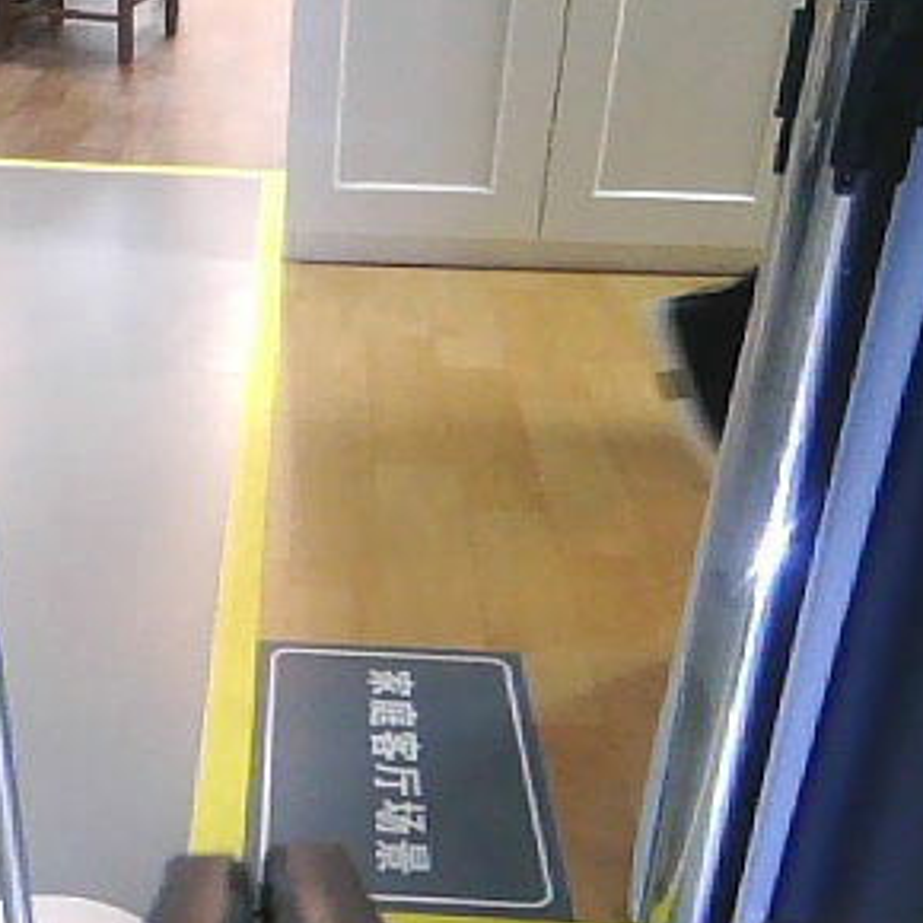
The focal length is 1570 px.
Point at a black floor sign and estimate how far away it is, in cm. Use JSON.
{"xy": [399, 752], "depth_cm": 164.9}
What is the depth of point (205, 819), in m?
1.552
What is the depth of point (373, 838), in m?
1.530
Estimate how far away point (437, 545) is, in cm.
203.5
